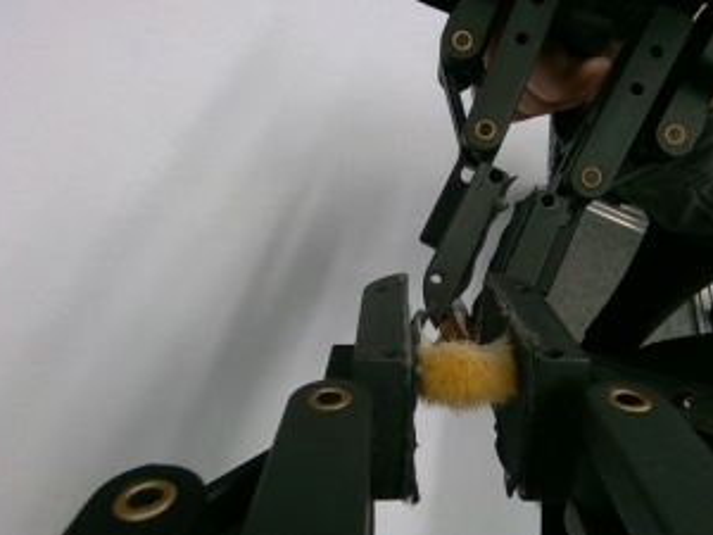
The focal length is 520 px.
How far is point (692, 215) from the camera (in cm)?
27.8
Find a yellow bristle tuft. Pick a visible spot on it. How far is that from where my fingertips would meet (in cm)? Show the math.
Where the fingertips would meet: at (445, 319), depth: about 11.4 cm
Yellow bristle tuft: at (469, 369), depth: about 8.5 cm
Ahead = object depth - fingertip depth = 8.5 - 11.4 = -2.9 cm
Right of the fingertips: about 0.1 cm
Down from the fingertips: about 0.6 cm
Distance = sqrt(ahead^2 + right^2 + down^2) = sqrt((-2.9)^2 + 0.1^2 + 0.6^2) = 3.0 cm
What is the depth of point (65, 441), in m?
0.195
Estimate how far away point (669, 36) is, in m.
0.121
